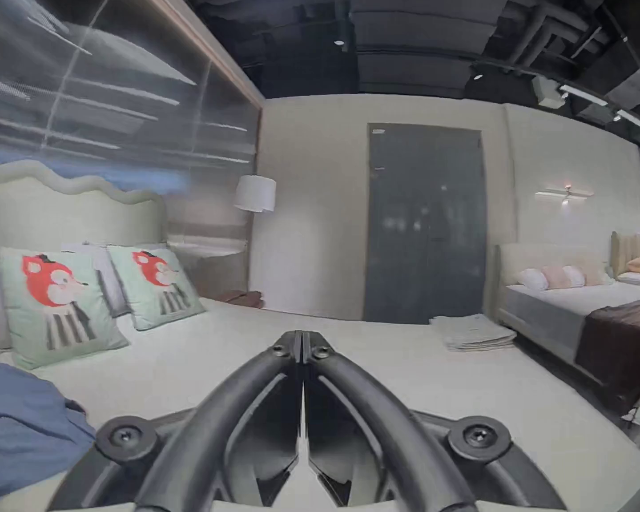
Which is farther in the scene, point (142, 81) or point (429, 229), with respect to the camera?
point (429, 229)

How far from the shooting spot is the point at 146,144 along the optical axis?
128.7 cm

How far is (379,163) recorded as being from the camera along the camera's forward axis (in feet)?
8.973

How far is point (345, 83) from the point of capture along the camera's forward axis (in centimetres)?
274.2

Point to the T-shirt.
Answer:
(7,419)

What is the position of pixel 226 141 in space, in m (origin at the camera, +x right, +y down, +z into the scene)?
(-0.961, -1.152, 2.276)

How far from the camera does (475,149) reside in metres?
2.510

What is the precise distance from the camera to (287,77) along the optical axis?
2.876 metres

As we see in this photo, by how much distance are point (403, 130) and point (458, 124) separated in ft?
2.440

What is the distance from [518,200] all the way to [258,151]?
3358 millimetres

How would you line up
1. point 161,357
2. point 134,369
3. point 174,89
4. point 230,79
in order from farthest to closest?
point 230,79 > point 174,89 > point 161,357 > point 134,369

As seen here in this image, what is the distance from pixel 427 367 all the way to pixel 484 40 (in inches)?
105.32

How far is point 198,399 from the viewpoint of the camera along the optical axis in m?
0.517

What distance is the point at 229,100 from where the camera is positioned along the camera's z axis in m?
2.212

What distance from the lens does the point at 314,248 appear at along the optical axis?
9.537ft

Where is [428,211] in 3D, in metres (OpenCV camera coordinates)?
(1.235, -0.473, 2.670)

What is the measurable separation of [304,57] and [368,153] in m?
1.783

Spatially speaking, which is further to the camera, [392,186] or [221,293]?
[392,186]
